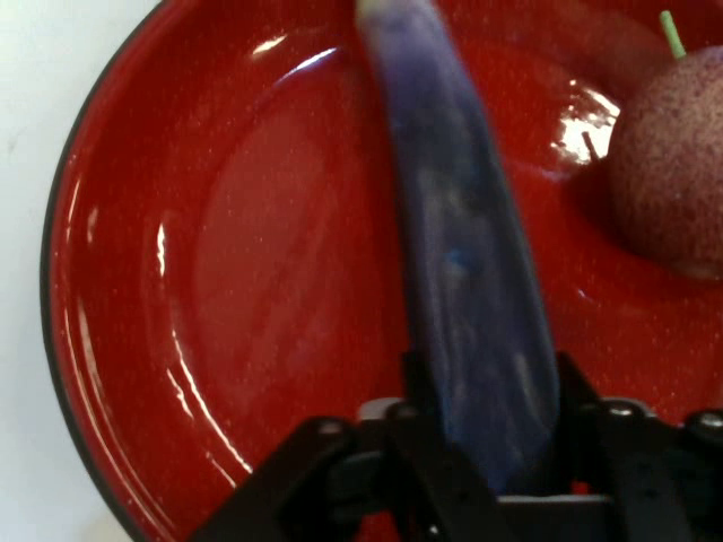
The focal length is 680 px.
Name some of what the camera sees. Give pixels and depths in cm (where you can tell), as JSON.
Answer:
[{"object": "eggplant", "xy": [469, 281]}, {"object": "red plate", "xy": [203, 281], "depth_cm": 22.4}]

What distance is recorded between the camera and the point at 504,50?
0.796 feet

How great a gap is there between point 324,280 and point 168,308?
1.99 inches

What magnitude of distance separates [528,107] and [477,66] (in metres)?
0.02

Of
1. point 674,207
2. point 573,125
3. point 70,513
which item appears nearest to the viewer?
point 674,207

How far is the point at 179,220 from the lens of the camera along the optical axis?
0.741 ft

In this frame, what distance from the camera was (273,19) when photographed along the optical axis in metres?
0.23

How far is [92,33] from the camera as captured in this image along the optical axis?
0.26m

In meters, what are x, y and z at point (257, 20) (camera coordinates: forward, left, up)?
(0.232, 0.035, 0.084)

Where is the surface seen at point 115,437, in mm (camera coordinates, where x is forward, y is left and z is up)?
(189, 68, -46)

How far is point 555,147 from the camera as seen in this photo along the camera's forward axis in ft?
0.77

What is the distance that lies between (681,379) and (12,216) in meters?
0.23

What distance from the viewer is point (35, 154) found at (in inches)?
9.59

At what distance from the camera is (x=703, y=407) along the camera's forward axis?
21.0cm

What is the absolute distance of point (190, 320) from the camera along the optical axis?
22.0 cm

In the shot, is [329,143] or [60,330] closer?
[60,330]

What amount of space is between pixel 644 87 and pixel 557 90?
0.139ft

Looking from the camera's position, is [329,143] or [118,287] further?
[329,143]
